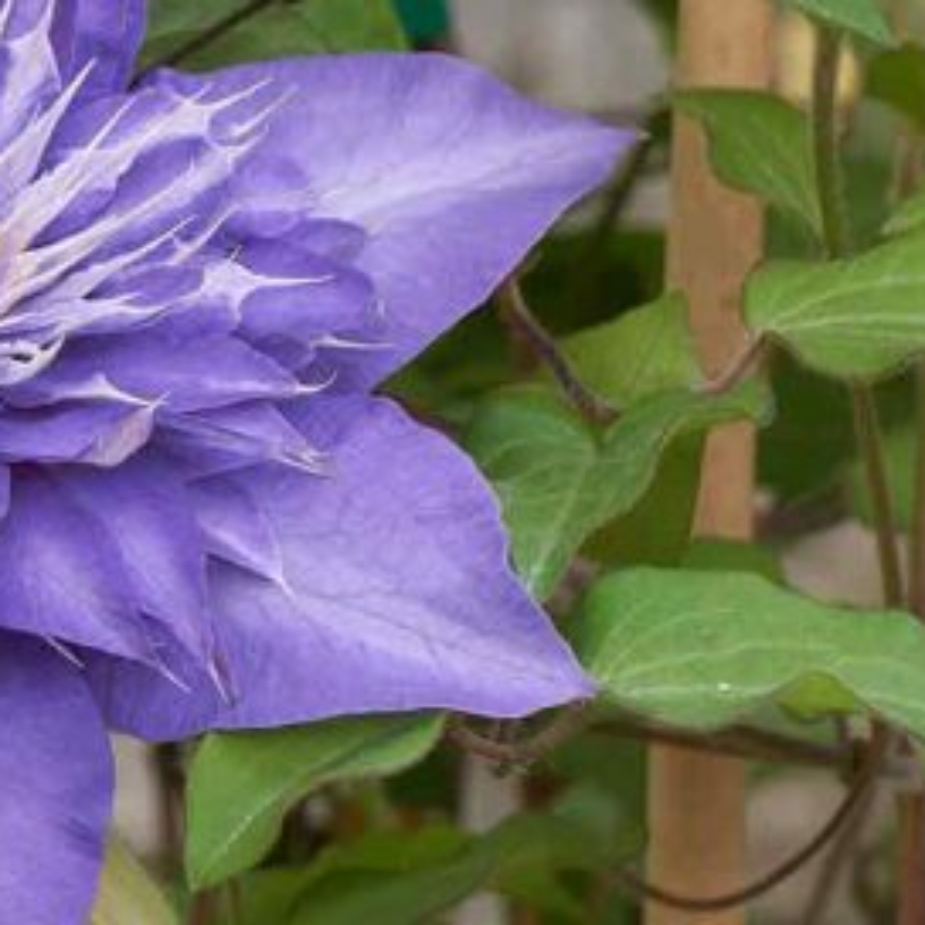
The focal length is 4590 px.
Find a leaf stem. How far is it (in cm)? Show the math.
Location: (845, 246)
Opposite edges: (817, 28), (892, 607)
Span in pixels = √((892 - 817)² + (607 - 28)²) = 584 px
Actual span ≈ 6.1 cm
Distance from the camera = focal length · actual span / span in pixels = 4590 · 6.1 / 584 = 47.9 cm
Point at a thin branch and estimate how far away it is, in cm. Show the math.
Location: (732, 743)
Opposite edges: (590, 729), (851, 760)
Span in pixels = √((851 - 590)² + (760 - 729)²) = 263 px
Actual span ≈ 2.9 cm
Distance from the camera = focal length · actual span / span in pixels = 4590 · 2.9 / 263 = 50.6 cm
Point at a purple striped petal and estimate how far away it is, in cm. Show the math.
Location: (365, 596)
Opposite edges: (100, 688), (505, 549)
Span in pixels = √((505 - 100)² + (688 - 549)²) = 428 px
Actual span ≈ 3.7 cm
Distance from the camera = focal length · actual span / span in pixels = 4590 · 3.7 / 428 = 39.7 cm
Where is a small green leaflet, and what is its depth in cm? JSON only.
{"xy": [777, 661], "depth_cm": 41.0}
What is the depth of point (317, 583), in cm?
40.0
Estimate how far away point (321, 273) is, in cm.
40.5
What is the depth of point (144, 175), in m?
0.41
